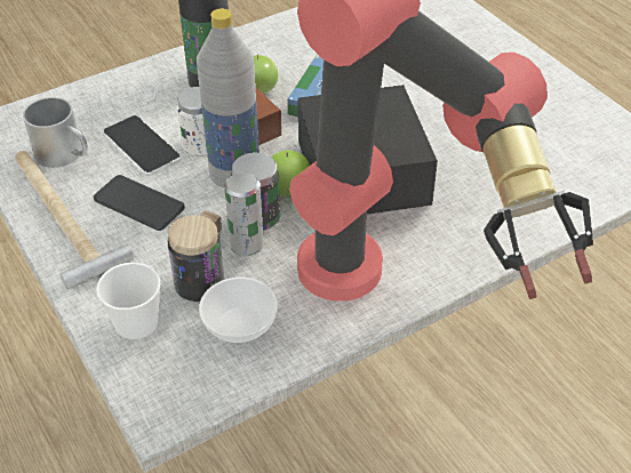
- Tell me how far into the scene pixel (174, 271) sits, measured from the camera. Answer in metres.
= 1.36
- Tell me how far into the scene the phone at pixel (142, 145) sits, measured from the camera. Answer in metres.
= 1.64
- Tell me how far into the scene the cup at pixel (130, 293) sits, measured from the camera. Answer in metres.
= 1.37
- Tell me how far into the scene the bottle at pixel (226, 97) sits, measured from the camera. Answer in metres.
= 1.44
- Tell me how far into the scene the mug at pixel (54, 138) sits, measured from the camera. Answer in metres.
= 1.57
